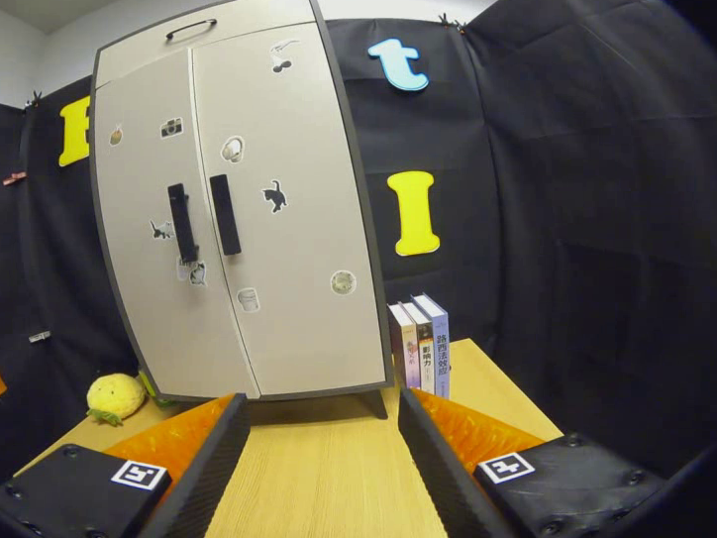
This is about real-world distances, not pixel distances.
Straight-line distance, the spot at (165,416) to the spot at (90,411): 9 inches.
Straight-line distance, the spot at (233,158) to the spot at (482,323): 43 inches.
Seen from the camera, the spot at (317,433) lies at a depth of 23 inches.
